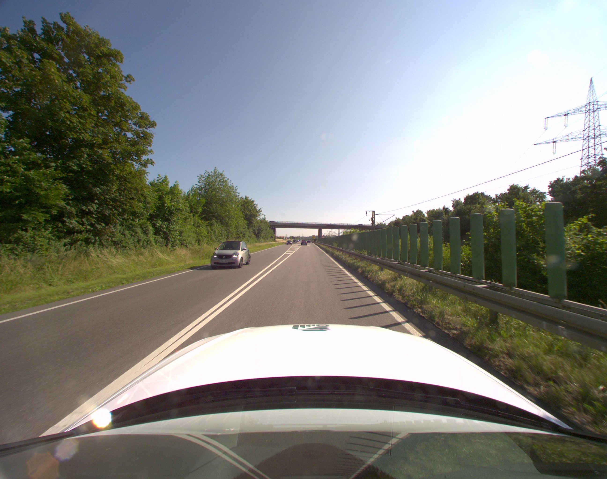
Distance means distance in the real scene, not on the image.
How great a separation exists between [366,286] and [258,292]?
3.50 m

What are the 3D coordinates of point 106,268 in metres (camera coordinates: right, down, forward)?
(-9.25, 1.36, 10.45)

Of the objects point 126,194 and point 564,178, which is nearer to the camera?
point 126,194

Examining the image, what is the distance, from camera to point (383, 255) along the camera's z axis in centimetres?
956

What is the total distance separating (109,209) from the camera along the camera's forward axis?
38.7 feet

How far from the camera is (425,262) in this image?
6174 mm

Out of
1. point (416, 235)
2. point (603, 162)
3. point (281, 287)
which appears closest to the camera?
point (416, 235)

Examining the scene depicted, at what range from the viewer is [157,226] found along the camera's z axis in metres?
16.7

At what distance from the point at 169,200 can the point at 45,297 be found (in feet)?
36.1

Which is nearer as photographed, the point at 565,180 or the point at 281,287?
the point at 281,287

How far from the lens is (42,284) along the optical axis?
7671 millimetres

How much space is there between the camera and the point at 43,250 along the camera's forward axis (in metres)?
9.07

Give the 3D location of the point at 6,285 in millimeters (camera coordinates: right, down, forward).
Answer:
(-9048, 1398, 6812)

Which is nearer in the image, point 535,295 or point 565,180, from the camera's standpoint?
point 535,295

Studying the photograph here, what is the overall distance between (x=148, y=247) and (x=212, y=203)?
13280mm

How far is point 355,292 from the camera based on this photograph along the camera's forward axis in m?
6.58

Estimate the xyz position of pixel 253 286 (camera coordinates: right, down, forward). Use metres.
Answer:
(-1.84, 1.62, 7.72)

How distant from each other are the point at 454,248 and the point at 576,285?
2.30m

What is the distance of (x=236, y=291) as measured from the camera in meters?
7.26

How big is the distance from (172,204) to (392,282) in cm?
1607

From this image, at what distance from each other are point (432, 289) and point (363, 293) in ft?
5.82

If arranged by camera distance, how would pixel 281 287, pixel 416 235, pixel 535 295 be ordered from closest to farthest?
pixel 535 295 < pixel 416 235 < pixel 281 287

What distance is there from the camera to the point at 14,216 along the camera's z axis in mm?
8285
